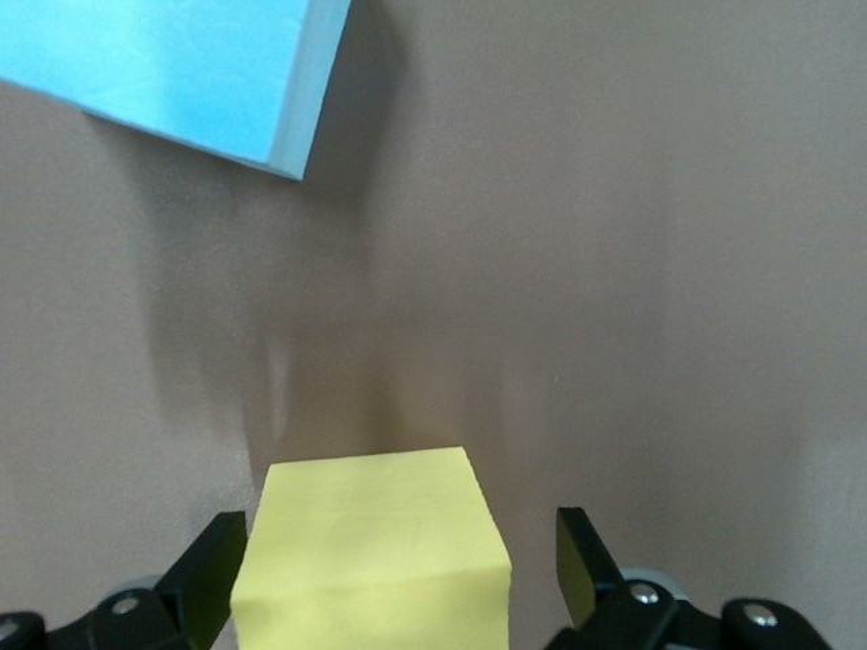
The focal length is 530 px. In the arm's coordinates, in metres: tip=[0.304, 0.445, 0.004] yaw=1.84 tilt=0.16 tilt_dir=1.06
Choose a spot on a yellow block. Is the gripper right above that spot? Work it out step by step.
Yellow block: at (367, 547)
Where the gripper would land: (400, 501)
Error right in the picture ≈ -0.010 m
Error up in the picture ≈ 0.019 m (as if seen from straight overhead; perspective puts the point's pixel below the landing spot)
Picture right, in the arm's axes = (cos(yaw), sin(yaw)) = (cos(1.84), sin(1.84)) = (-0.266, 0.964)
Picture up, in the arm's axes = (-sin(yaw), cos(yaw)) = (-0.964, -0.266)
Move = error right × picture right + error up × picture up = -0.010 × (-0.266, 0.964) + 0.019 × (-0.964, -0.266) = (-0.016, -0.015) m
Goal = tip + move = (0.304, 0.445) + (-0.016, -0.015) = (0.288, 0.430) m
Length of the move = √((-0.016)² + (-0.015)²) = 0.022 m
Lined up (within 0.02 m)? 0.022 ≥ 0.02, so no
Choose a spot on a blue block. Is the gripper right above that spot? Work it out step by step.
Blue block: at (191, 69)
Where the gripper would land: (400, 501)
Error right in the picture ≈ -0.035 m
Error up in the picture ≈ 0.118 m
Picture right, in the arm's axes = (cos(yaw), sin(yaw)) = (cos(1.84), sin(1.84)) = (-0.266, 0.964)
Picture up, in the arm's axes = (-sin(yaw), cos(yaw)) = (-0.964, -0.266)
Move = error right × picture right + error up × picture up = -0.035 × (-0.266, 0.964) + 0.118 × (-0.964, -0.266) = (-0.104, -0.065) m
Goal = tip + move = (0.304, 0.445) + (-0.104, -0.065) = (0.200, 0.380) m
Length of the move = √((-0.104)² + (-0.065)²) = 0.123 m
Lined up (within 0.02 m)? 0.123 ≥ 0.02, so no
